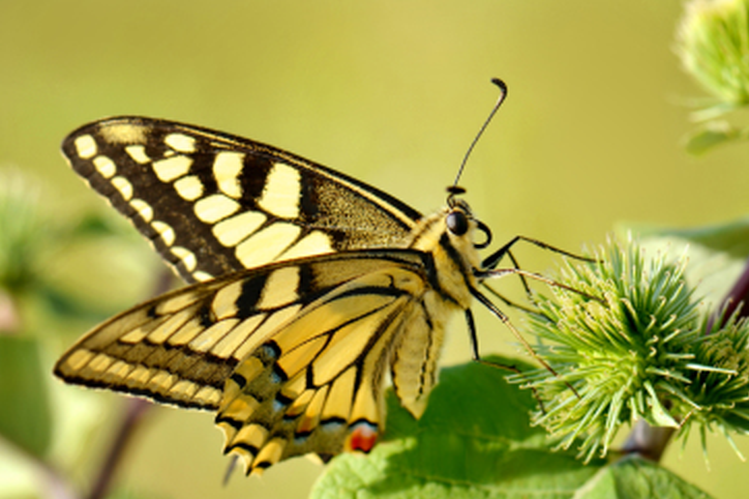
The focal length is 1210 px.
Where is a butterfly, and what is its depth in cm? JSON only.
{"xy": [274, 286], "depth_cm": 11.8}
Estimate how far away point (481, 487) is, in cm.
10.2
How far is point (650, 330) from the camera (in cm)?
10.0
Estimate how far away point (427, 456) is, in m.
0.10
